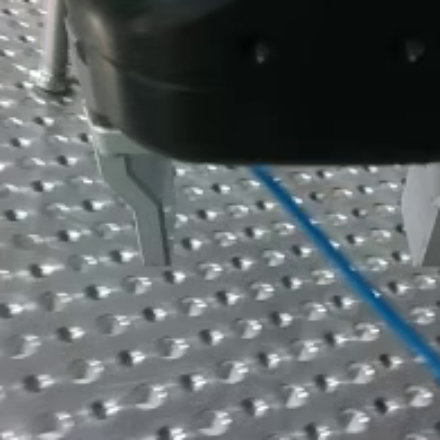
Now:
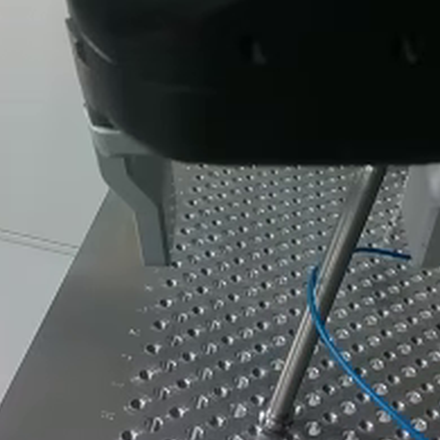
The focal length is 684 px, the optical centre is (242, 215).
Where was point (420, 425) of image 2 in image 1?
hidden
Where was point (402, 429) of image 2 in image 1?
hidden
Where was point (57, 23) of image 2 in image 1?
out of view
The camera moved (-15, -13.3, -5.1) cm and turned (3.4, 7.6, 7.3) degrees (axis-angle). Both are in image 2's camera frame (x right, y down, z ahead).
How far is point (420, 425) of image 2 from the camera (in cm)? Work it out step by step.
Match in image 1: hidden, so can't triangulate
Depth ≈ 37.7 cm
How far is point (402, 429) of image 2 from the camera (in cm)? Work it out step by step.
Match in image 1: hidden, so can't triangulate
Depth ≈ 37.0 cm
